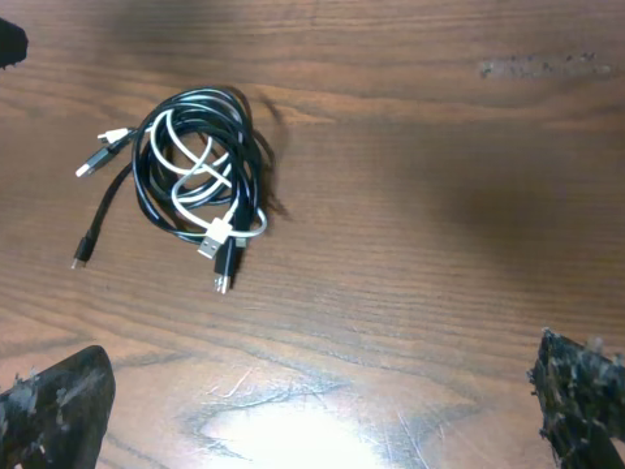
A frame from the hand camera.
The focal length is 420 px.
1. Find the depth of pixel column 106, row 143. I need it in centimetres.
I'd estimate 34.9 cm.
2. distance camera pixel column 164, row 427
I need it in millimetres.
About 289 mm.
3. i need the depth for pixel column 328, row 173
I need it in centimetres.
I'd estimate 30.0 cm.
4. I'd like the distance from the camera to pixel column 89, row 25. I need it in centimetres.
38.3 cm, roughly.
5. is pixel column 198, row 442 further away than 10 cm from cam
yes
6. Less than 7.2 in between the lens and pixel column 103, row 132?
no
